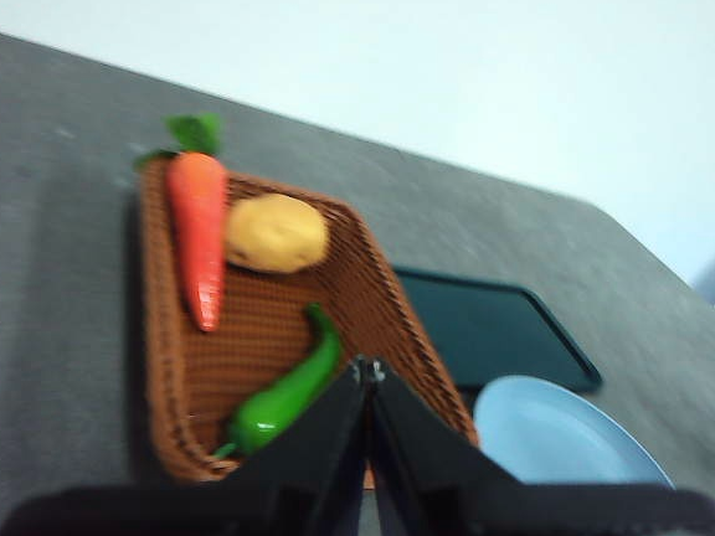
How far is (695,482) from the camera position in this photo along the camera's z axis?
21.28 inches

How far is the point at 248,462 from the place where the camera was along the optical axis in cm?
8.6

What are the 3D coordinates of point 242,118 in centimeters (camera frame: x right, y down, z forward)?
(-14.8, -19.4, 73.2)

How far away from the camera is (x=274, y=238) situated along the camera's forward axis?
438mm

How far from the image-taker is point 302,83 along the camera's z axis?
0.783 metres

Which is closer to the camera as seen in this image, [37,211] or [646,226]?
[37,211]

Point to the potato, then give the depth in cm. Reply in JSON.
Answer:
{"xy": [277, 233], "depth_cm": 43.8}

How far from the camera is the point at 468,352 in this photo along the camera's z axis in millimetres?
531

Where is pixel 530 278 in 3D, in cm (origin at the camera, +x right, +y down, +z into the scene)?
(22.8, 1.4, 73.8)

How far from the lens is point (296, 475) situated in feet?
0.264

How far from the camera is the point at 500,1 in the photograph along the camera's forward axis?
31.50 inches

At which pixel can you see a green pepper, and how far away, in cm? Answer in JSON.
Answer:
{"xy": [287, 390], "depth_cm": 34.3}

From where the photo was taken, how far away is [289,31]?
72.8 centimetres

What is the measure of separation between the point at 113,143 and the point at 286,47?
0.289 meters

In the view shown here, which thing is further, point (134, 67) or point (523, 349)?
point (134, 67)

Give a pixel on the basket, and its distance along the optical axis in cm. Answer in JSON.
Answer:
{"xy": [266, 336], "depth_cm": 41.7}

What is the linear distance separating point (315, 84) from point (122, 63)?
0.814 feet

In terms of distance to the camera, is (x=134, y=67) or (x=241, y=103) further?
(x=241, y=103)

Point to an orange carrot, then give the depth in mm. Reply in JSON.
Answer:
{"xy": [199, 235], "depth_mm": 404}

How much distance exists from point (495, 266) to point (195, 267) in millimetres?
438

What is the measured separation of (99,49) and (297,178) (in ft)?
0.908
